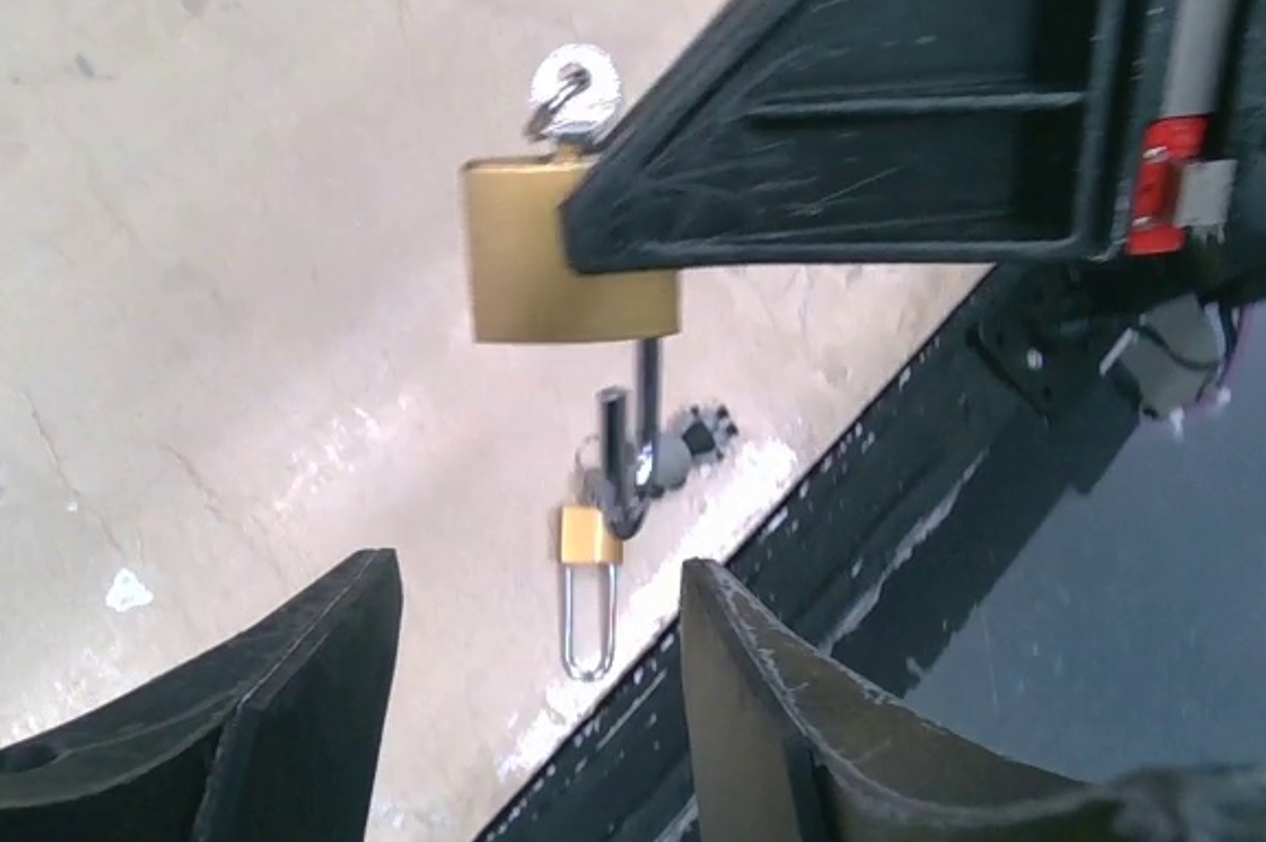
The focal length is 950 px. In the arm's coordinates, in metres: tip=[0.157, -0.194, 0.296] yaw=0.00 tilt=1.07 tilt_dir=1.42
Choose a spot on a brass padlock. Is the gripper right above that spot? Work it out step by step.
Brass padlock: at (536, 301)
Going straight down, the gripper lands at: (395, 601)
Gap right in the image ≈ 0.000 m
Gap up in the image ≈ 0.045 m
Image right, in the arm's axes = (cos(yaw), sin(yaw)) = (cos(0.00), sin(0.00)) = (1.000, 0.000)
Image up, in the arm's axes = (-sin(yaw), cos(yaw)) = (0.000, 1.000)
Move = gap right × image right + gap up × image up = 0.000 × (1.000, 0.000) + 0.045 × (0.000, 1.000) = (0.000, 0.045) m
New position = tip + move = (0.157, -0.194) + (0.000, 0.045) = (0.157, -0.149) m
Length of the move = √(0.000² + 0.045²) = 0.045 m
Lined up (within 0.02 m)? 0.045 ≥ 0.02, so no
